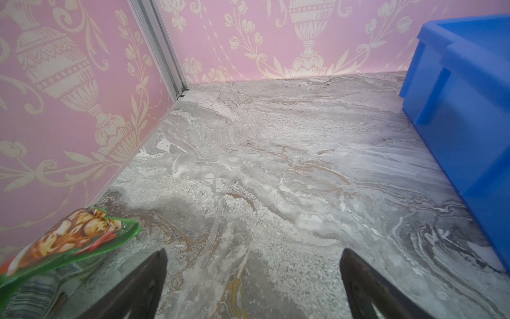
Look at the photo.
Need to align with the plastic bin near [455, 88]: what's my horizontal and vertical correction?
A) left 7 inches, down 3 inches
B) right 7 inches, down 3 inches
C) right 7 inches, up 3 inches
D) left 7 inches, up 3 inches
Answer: C
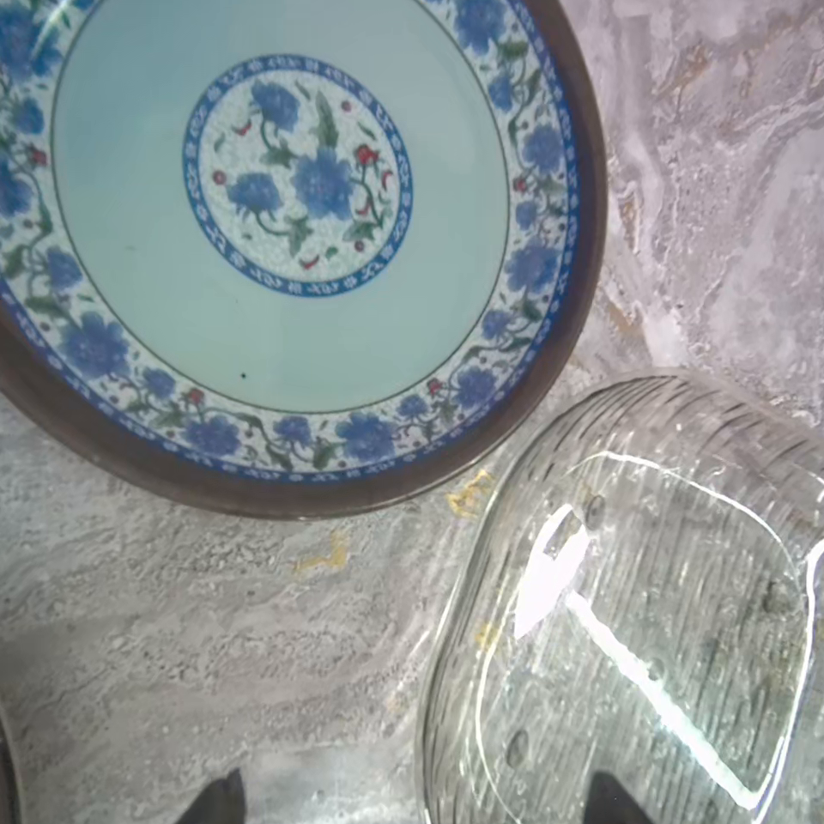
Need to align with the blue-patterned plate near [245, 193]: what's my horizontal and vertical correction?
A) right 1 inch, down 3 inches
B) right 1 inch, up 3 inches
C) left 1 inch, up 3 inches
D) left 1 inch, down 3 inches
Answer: C
